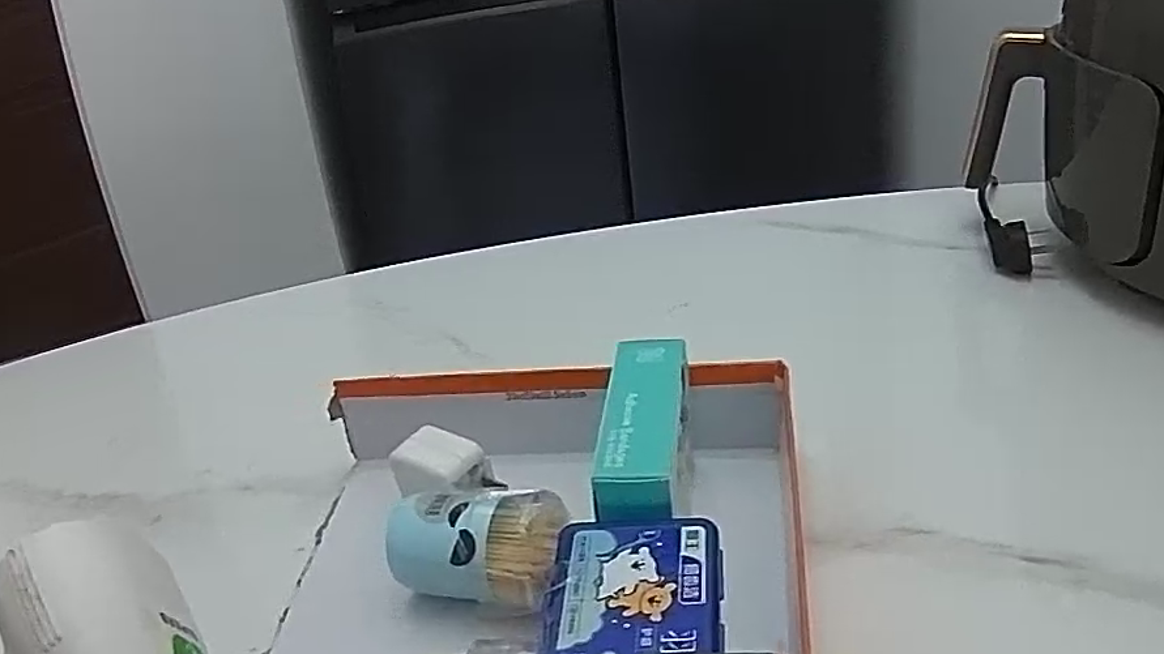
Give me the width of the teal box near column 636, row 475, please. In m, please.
0.034 m
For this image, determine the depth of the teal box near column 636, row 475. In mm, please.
359 mm
